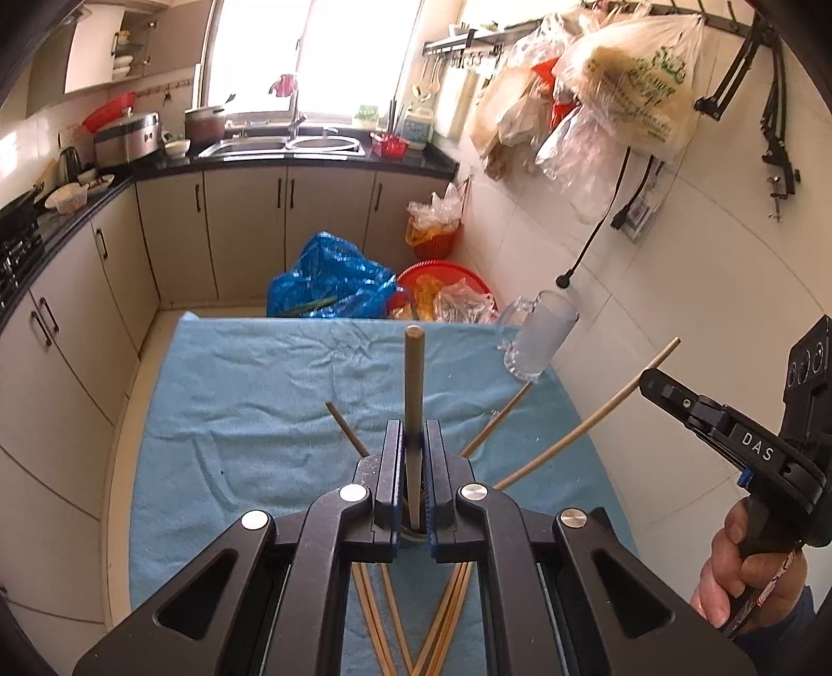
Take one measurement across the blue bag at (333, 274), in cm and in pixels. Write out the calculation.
True span ≈ 29.0 cm
Opposite edges: (281, 274), (395, 275)
Span in the image = √((395 − 281)² + (275 − 274)²) = 114 px
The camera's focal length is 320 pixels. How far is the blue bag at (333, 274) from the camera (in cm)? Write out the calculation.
Depth = focal length × true span / span in the image = 320 × 29.0 / 114 = 81.4 cm
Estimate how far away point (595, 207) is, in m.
0.551
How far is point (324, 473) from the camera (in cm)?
36.0
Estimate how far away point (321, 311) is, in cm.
70.7
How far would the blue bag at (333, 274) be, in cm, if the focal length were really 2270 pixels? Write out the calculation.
Depth = focal length × true span / span in the image = 2270 × 29.0 / 114 = 577.5 cm
